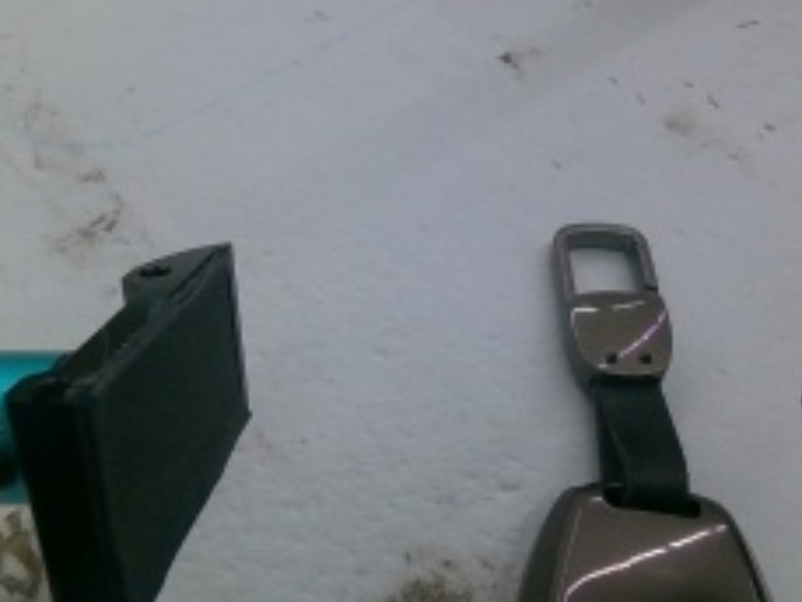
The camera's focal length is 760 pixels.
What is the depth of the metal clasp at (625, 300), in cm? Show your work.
True size ≈ 2.3 cm
Endpoints: (561, 311), (661, 294)
Size in pixels = √((661 - 561)² + (311 - 294)²) = 101 px
Distance from the camera = focal length × true size / size in pixels = 760 × 2.3 / 101 = 17.3 cm
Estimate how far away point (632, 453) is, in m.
0.13
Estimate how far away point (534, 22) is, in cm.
23.4
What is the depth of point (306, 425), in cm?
14.6
